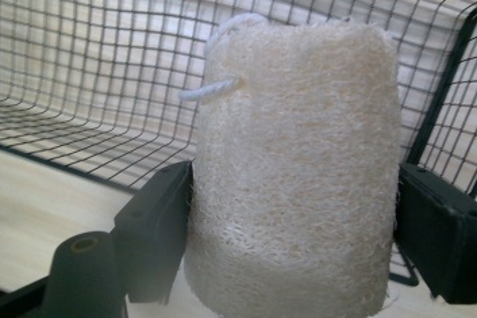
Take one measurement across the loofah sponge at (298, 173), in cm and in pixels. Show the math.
Physical size ≈ 4.9 cm
Opposite edges: (194, 165), (396, 181)
Apparent size = √((396 − 194)² + (181 − 165)²) = 203 px
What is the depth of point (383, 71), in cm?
6.0
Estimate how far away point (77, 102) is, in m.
0.246
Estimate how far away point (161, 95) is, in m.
0.230
